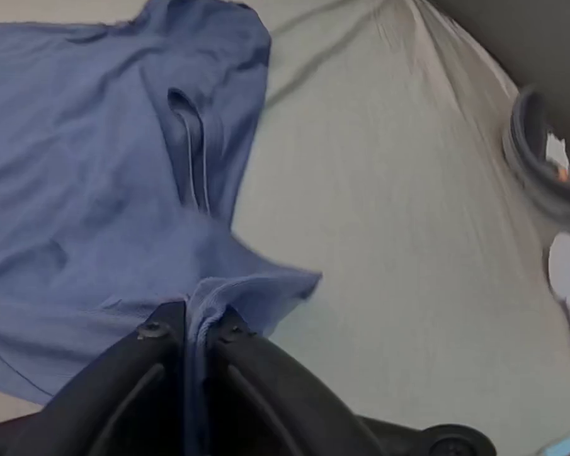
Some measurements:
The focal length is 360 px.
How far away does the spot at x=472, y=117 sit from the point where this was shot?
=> Approx. 45.4 centimetres
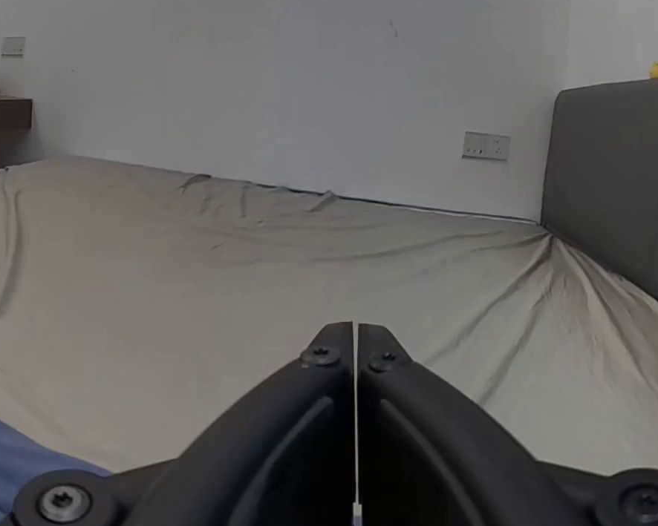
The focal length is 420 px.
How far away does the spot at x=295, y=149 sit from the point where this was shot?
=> Approx. 149.4 centimetres
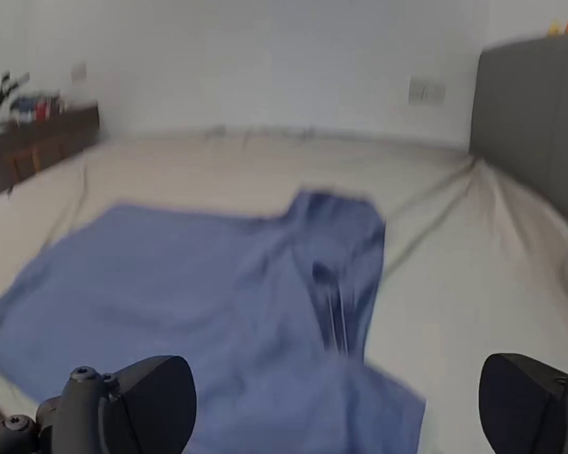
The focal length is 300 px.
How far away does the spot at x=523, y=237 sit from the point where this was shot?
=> Approx. 46.1 centimetres
